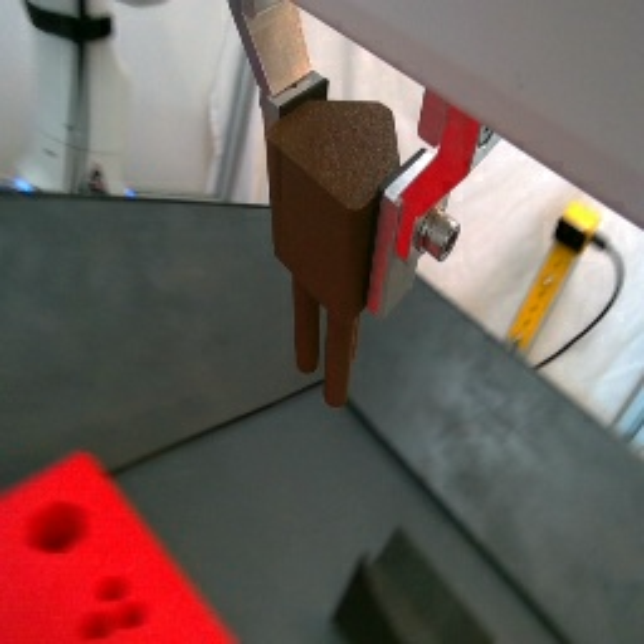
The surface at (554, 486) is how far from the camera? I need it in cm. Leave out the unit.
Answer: 50.7
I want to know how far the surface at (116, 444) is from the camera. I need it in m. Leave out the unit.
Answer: 0.391
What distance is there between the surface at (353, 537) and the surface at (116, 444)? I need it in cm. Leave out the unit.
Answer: 26.5
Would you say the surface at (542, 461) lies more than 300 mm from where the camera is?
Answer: Yes
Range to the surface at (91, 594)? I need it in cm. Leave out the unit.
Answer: 26.6
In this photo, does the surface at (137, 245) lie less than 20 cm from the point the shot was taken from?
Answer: No
